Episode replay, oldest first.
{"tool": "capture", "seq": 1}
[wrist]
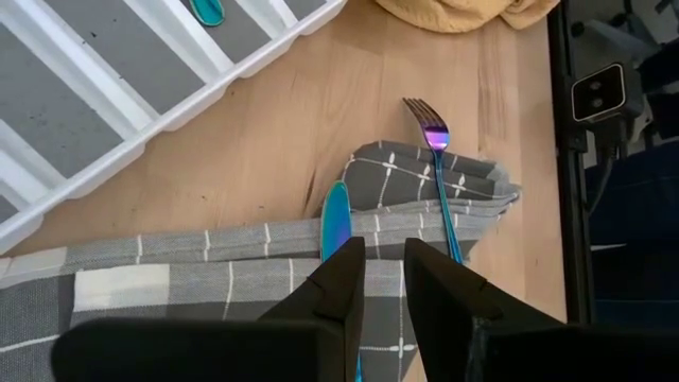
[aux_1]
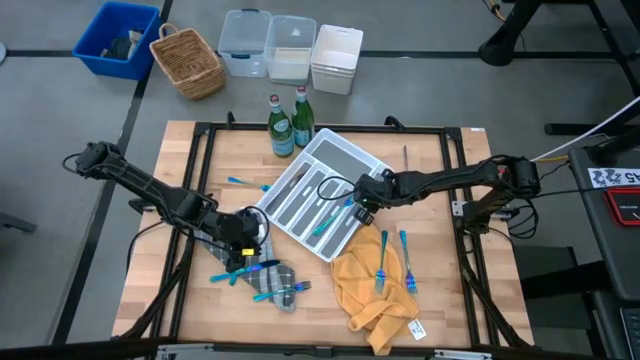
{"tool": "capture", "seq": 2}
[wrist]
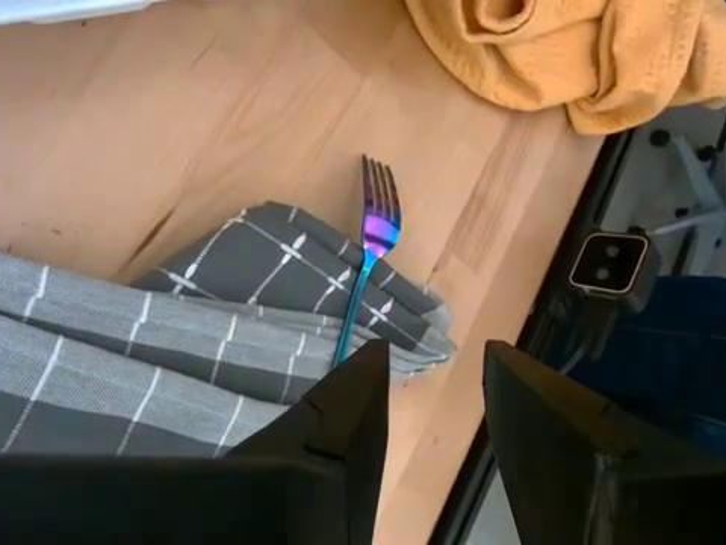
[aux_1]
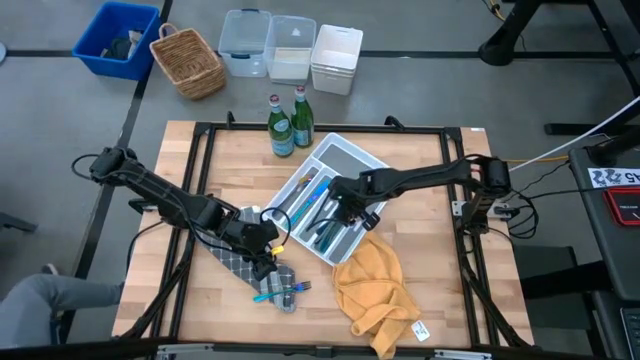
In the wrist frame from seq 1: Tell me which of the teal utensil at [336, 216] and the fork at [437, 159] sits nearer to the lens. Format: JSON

{"answer": "teal utensil"}

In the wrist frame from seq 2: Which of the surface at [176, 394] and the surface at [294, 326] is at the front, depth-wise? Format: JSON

{"answer": "surface at [176, 394]"}

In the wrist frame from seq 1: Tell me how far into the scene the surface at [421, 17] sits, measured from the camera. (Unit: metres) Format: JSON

{"answer_m": 0.291}

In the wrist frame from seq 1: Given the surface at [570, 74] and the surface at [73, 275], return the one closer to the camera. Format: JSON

{"answer": "surface at [73, 275]"}

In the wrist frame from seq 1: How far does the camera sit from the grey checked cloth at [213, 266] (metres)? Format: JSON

{"answer_m": 0.190}

